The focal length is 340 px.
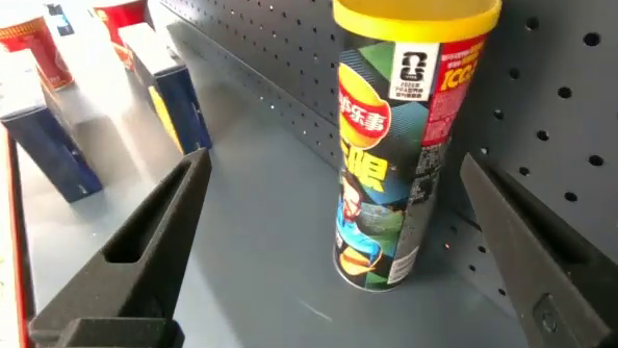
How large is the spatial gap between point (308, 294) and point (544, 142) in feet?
0.649

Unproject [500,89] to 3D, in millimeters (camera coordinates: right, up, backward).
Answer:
(106, 47, -186)

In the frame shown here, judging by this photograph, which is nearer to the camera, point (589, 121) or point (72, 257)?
point (589, 121)

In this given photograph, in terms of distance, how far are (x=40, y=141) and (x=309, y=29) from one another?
10.39 inches

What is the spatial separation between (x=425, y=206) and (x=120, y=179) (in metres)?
0.332

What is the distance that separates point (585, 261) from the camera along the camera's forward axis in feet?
0.251

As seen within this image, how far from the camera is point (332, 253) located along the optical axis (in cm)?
30.7

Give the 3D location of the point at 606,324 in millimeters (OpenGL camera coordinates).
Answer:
(54, -28, -62)

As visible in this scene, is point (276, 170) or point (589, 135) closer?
point (589, 135)

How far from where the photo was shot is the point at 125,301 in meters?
0.068

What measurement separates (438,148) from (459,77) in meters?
0.039

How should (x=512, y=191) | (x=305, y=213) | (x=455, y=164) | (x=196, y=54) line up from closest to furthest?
(x=512, y=191)
(x=455, y=164)
(x=305, y=213)
(x=196, y=54)

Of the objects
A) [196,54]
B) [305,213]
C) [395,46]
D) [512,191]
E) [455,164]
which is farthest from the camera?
[196,54]

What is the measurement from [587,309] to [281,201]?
30.4cm

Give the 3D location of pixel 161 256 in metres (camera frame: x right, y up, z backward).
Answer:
(-0.035, -0.020, -0.083)

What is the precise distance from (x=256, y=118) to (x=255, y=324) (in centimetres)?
27.8

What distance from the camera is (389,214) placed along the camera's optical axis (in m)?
0.200

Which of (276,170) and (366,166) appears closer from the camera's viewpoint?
(366,166)

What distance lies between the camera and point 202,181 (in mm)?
114

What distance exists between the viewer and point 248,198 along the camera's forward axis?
36.5 centimetres

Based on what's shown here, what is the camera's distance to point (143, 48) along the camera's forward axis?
1.223ft

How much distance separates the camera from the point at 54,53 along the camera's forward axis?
1.657 ft

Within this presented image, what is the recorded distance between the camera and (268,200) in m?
0.361
